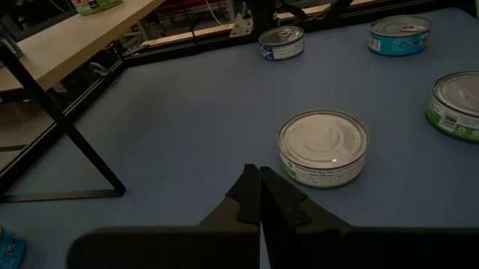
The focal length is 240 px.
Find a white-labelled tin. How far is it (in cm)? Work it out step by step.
Pixel: (323, 135)
Endpoints: (279, 149), (366, 149)
Size in pixels = 366 - 279 = 87 px
True size ≈ 7.8 cm
Depth = focal length · true size / size in pixels = 240 · 7.8 / 87 = 21.5 cm
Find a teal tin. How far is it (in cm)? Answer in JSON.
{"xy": [12, 243], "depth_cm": 24.2}
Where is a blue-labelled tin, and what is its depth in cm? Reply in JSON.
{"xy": [400, 36], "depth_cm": 35.8}
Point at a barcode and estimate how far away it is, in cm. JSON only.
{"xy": [375, 43], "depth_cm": 38.7}
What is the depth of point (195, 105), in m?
0.398
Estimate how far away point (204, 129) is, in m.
0.344
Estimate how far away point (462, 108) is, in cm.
22.4
